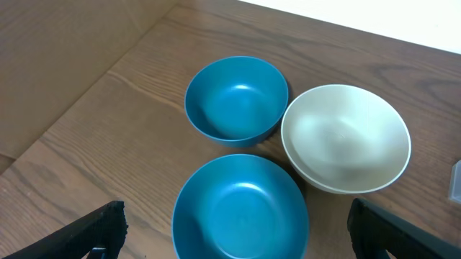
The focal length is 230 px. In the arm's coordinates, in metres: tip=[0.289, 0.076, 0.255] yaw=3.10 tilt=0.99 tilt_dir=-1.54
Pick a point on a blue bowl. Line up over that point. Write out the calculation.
Blue bowl: pixel (240, 219)
Spot straight below the gripper: (249, 250)
Offset right in the image ≈ -0.012 m
Offset up in the image ≈ 0.040 m
Image right, in the arm's axes = (cos(yaw), sin(yaw)) = (cos(3.10), sin(3.10)) = (-0.999, 0.042)
Image up, in the arm's axes = (-sin(yaw), cos(yaw)) = (-0.042, -0.999)
Move = offset right × image right + offset up × image up = -0.012 × (-0.999, 0.042) + 0.040 × (-0.042, -0.999) = (0.010, -0.040) m
New position = tip + move = (0.289, 0.076) + (0.010, -0.040) = (0.299, 0.036) m
Distance to move = √(0.010² + (-0.040)²) = 0.041 m
Lined up before the move (within 0.02 m)? 0.041 ≥ 0.02, so no
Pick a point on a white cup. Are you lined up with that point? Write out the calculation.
White cup: pixel (346, 140)
Spot straight below the gripper: (249, 250)
Offset right in the image ≈ 0.163 m
Offset up in the image ≈ 0.161 m
Image right, in the arm's axes = (cos(yaw), sin(yaw)) = (cos(3.10), sin(3.10)) = (-0.999, 0.042)
Image up, in the arm's axes = (-sin(yaw), cos(yaw)) = (-0.042, -0.999)
Move = offset right × image right + offset up × image up = 0.163 × (-0.999, 0.042) + 0.161 × (-0.042, -0.999) = (-0.170, -0.154) m
New position = tip + move = (0.289, 0.076) + (-0.170, -0.154) = (0.119, -0.078) m
Distance to move = √((-0.170)² + (-0.154)²) = 0.229 m
Lined up (within 0.02 m)? 0.229 ≥ 0.02, so no
